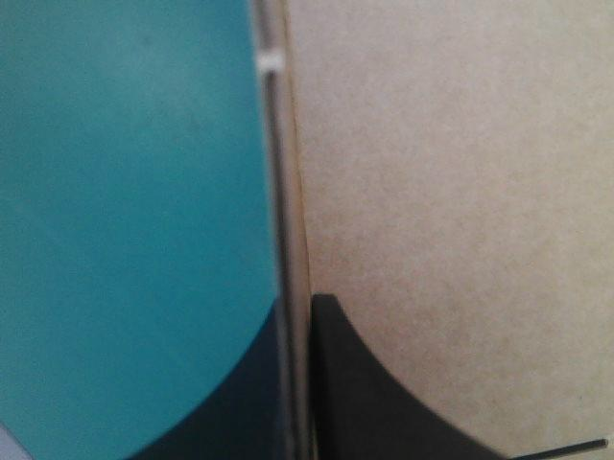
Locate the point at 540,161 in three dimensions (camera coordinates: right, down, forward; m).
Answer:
(0.097, -0.019, 0.196)

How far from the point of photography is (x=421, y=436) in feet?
0.205

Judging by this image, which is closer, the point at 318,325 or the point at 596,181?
the point at 318,325

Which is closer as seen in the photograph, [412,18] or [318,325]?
[318,325]

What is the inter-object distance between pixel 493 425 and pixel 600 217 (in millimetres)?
116

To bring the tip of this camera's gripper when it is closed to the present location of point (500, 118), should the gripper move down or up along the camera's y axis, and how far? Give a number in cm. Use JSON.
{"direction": "up", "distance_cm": 6.8}

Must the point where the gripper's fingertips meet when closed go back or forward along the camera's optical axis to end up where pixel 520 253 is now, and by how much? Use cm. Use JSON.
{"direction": "forward", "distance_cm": 8.8}

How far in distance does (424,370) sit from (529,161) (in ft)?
0.371

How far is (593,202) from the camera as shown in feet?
0.635

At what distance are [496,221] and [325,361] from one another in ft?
0.484

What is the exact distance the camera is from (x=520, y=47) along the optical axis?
0.620 feet

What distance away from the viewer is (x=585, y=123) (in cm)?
18.8

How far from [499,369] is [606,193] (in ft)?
0.305

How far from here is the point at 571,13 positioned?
18.1 centimetres

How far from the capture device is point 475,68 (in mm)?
196

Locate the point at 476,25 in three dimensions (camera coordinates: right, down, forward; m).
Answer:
(0.070, -0.073, 0.193)

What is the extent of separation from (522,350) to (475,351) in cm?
2.0

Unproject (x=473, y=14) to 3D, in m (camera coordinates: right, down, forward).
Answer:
(0.068, -0.077, 0.192)

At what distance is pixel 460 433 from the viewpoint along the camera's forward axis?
0.064m

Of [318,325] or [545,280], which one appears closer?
[318,325]

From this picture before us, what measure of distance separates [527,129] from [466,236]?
0.170ft

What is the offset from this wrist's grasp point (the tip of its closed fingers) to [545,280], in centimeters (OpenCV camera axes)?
(10.3, 0.1, 8.7)

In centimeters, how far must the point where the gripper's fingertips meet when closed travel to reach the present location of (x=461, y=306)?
12.6

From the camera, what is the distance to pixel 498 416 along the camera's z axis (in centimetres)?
23.1

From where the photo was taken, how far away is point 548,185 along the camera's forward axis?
0.198 m
